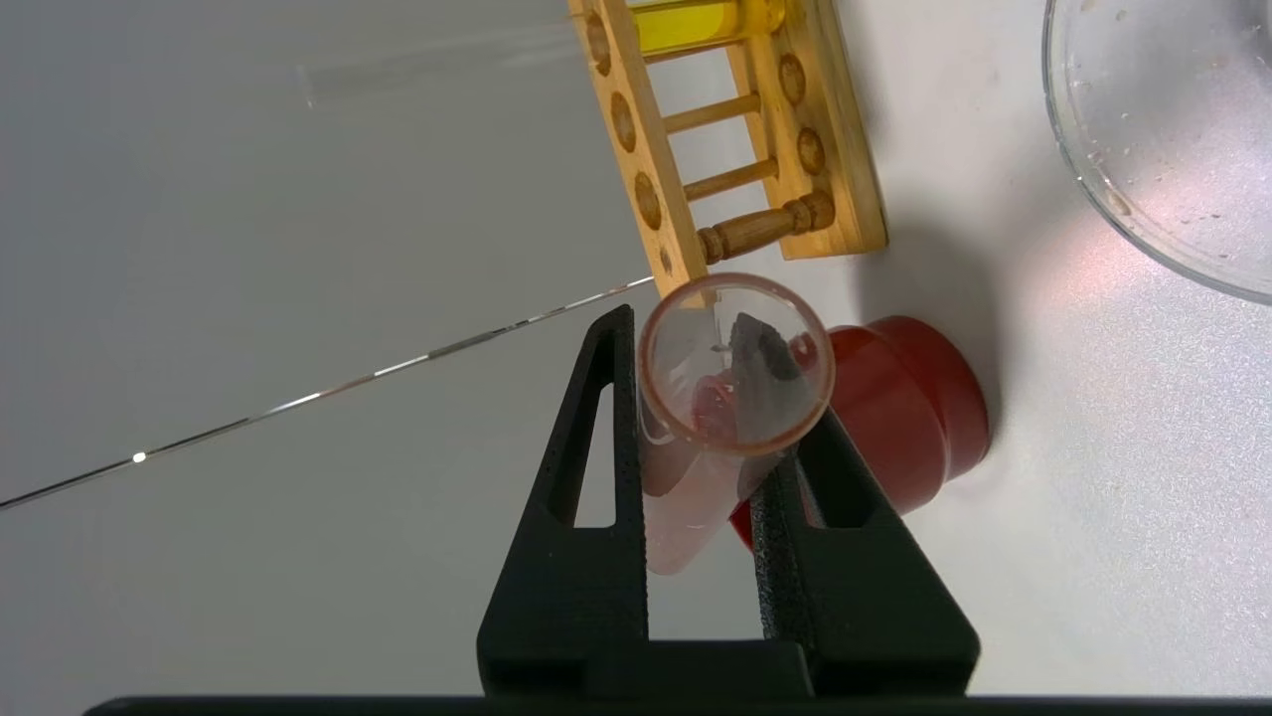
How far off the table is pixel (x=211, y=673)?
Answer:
It's 39.6 centimetres up.
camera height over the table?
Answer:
It's 16.8 centimetres up.
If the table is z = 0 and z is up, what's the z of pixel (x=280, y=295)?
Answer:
Its height is 26.7 centimetres.
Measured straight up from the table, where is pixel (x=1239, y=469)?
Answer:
It's 0.0 centimetres up.
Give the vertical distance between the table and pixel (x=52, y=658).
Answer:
It's 46.7 centimetres up.
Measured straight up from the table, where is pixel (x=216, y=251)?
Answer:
It's 29.0 centimetres up.
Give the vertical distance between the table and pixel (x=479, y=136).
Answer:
Its height is 11.7 centimetres.
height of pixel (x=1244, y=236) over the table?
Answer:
Its height is 2.4 centimetres.
